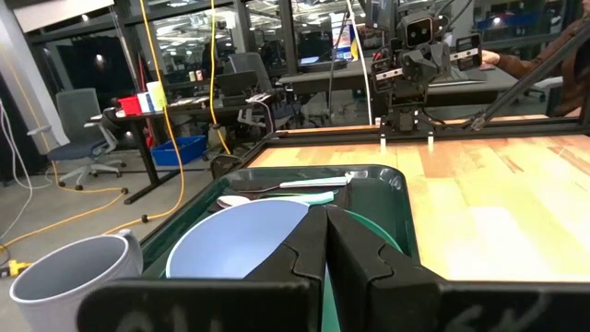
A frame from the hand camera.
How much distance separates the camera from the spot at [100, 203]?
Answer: Approximately 2.752 m.
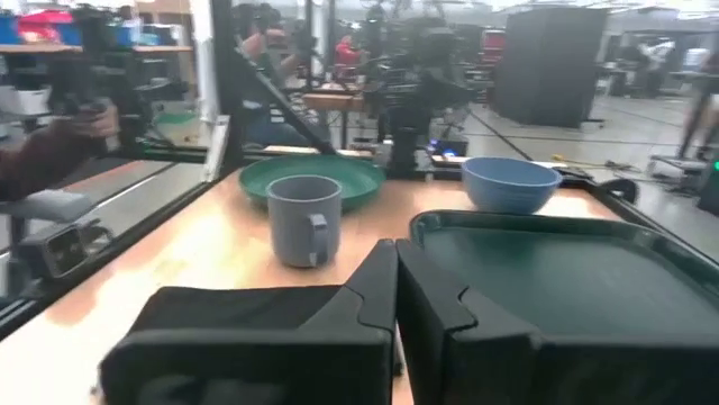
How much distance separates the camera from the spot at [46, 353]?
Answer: Approximately 0.292 m.
